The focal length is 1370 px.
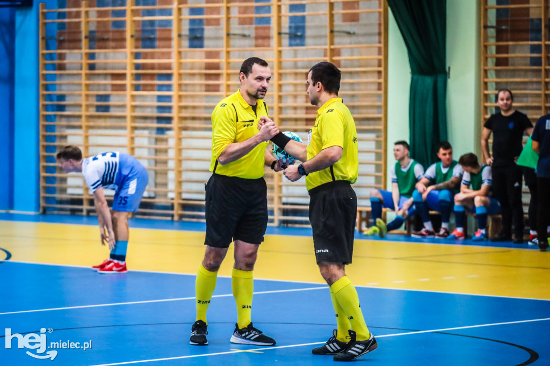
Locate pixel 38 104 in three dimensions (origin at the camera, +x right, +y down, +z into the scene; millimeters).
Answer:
(-4292, -1418, 24778)

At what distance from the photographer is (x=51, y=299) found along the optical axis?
34.0 ft

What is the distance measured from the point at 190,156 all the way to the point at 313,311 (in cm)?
1358

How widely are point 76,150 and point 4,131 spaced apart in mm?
12635

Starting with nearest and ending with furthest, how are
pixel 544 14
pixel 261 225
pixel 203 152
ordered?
1. pixel 261 225
2. pixel 544 14
3. pixel 203 152

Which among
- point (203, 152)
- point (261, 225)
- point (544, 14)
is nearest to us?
point (261, 225)

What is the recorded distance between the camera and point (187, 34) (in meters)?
23.1

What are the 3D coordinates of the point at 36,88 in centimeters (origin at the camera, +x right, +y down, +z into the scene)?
(-431, -171, 2471)

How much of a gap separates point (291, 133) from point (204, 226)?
12.5 metres

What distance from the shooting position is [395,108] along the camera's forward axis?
66.1 ft

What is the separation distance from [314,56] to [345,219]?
46.3 ft

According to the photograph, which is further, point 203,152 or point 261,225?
point 203,152

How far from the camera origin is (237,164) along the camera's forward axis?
818cm

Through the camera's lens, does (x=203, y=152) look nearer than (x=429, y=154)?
No

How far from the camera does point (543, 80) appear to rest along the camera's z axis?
60.0ft

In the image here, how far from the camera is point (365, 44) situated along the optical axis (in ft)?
67.6

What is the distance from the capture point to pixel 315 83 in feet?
25.5

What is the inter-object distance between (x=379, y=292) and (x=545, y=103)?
8157mm

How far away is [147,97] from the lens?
77.1 ft

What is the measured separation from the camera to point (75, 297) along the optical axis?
34.6 feet

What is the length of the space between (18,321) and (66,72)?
51.9 feet

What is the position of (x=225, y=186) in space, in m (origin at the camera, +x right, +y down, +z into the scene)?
(-0.29, 0.02, 8.16)

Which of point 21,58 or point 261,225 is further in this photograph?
point 21,58
